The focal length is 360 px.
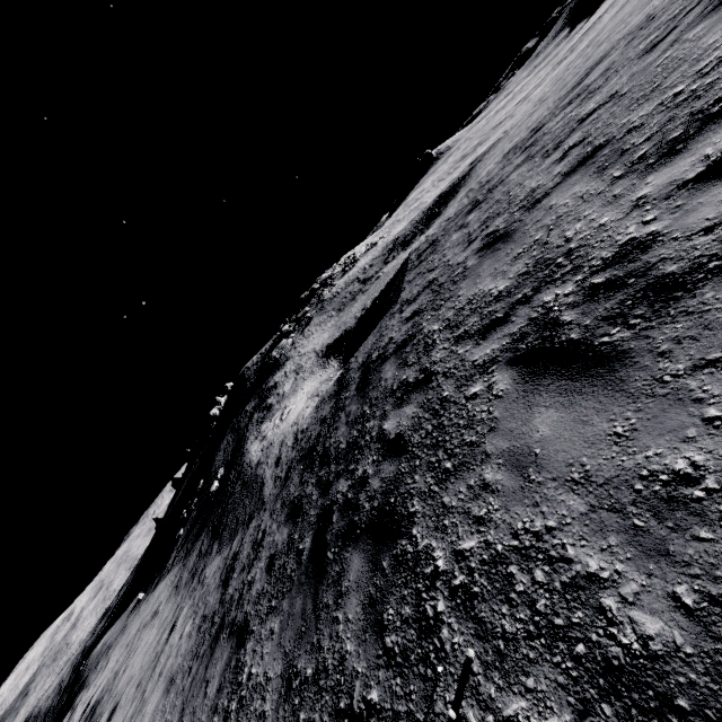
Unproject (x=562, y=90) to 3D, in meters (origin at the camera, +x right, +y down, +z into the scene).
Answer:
(6.35, -8.52, 11.38)

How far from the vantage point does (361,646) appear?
3.13 m

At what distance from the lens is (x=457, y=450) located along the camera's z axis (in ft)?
11.5

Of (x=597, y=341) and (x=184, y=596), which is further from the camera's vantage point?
(x=184, y=596)

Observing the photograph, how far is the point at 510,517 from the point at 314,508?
471cm

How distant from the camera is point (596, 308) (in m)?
3.01

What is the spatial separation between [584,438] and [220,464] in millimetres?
30231

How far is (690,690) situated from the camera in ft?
4.30

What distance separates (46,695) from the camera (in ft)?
180

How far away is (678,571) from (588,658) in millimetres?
567

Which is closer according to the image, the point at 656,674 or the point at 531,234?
the point at 656,674

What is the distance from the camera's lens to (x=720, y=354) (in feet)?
6.29

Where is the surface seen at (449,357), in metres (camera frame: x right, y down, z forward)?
(1.23, -0.05, 5.00)

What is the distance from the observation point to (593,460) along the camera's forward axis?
216cm

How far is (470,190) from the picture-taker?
13.7 m

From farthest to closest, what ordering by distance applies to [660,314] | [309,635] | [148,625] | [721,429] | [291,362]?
[291,362] > [148,625] > [309,635] > [660,314] > [721,429]

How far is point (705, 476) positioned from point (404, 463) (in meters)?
2.99

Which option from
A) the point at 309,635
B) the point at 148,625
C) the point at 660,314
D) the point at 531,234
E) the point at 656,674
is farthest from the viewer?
the point at 148,625

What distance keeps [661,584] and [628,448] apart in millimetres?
696

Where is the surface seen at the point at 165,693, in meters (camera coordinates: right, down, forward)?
(-4.38, 7.43, 8.07)

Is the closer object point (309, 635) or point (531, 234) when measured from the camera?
point (309, 635)

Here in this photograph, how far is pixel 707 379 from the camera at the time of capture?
1.89m

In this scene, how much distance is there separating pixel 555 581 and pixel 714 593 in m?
0.71
